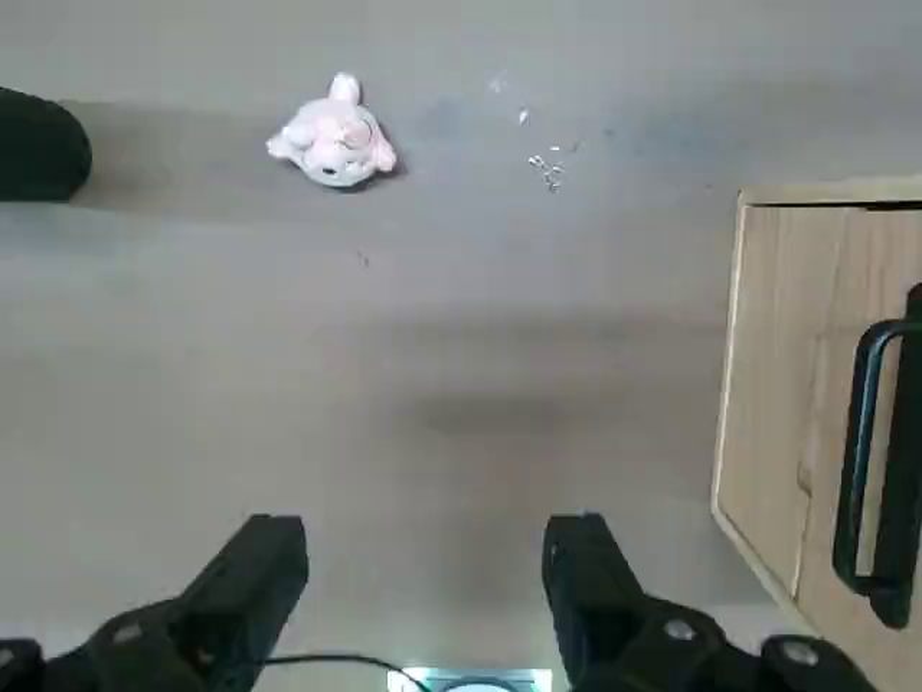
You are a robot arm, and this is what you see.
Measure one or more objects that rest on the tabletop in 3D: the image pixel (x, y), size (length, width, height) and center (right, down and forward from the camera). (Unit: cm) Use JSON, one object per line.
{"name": "pink plush toy", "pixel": [334, 139], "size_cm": [9.3, 9.0, 7.9], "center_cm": [-10.4, -17.8, 49.1]}

